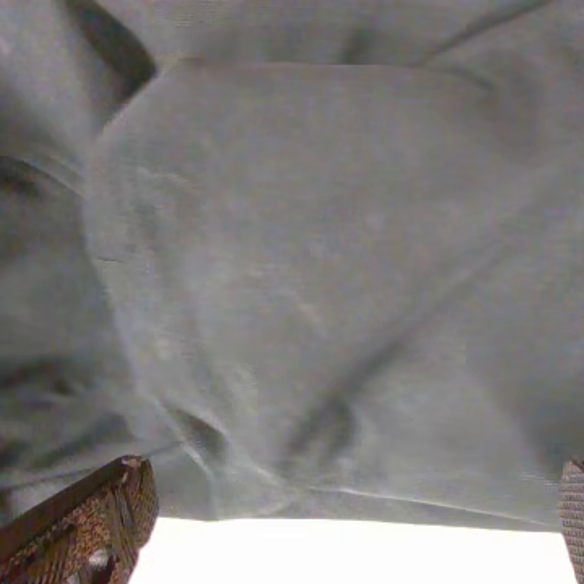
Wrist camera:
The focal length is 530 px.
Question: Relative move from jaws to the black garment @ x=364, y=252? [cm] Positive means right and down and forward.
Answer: [+0.2, -0.6, +10.3]

